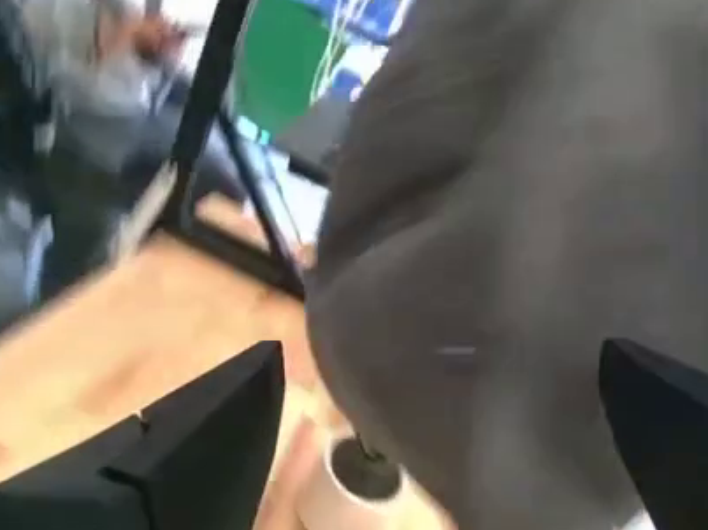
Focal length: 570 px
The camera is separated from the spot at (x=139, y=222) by 85.5 cm.
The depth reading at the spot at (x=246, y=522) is 8.8 cm.
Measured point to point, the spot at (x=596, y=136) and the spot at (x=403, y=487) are 51.8 cm apart.
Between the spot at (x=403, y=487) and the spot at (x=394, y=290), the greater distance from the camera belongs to the spot at (x=403, y=487).
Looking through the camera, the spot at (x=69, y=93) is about 149.9 cm away.
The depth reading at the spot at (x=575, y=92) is 12.5 cm.
